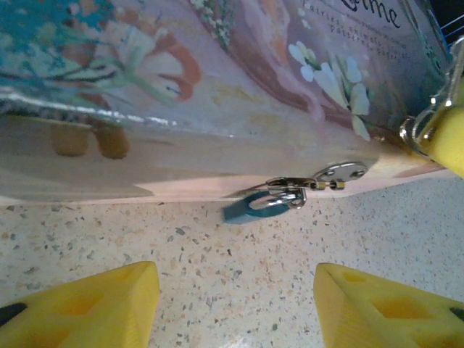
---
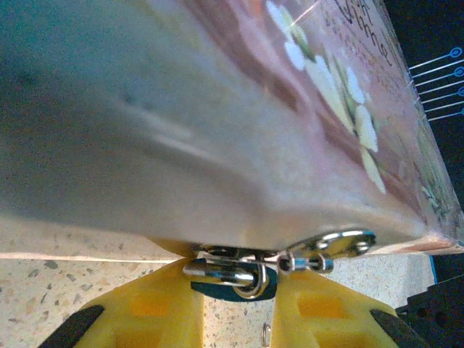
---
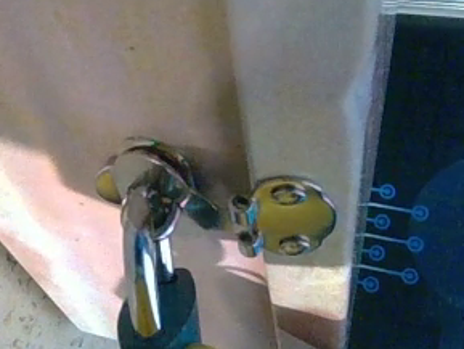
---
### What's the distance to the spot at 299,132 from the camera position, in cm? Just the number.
8

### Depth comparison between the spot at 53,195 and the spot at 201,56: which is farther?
spot at 53,195

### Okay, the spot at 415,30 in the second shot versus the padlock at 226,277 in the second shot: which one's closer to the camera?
padlock at 226,277 in the second shot

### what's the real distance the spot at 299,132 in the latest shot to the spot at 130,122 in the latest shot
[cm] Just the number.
3

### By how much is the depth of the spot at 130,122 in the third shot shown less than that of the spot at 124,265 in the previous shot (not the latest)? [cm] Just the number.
3

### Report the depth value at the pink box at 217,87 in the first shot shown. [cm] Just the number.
6

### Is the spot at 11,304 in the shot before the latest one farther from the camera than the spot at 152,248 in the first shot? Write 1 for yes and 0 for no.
0

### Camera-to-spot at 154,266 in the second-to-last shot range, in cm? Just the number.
14

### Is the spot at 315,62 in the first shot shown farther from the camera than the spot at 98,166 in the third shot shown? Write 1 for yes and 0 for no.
0

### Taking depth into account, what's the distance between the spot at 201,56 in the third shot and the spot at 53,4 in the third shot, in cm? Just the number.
2

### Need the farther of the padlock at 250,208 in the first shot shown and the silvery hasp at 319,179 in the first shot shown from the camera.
padlock

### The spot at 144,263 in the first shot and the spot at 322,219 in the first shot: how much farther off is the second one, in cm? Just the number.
11

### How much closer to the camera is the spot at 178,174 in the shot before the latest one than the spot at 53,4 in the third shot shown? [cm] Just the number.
3

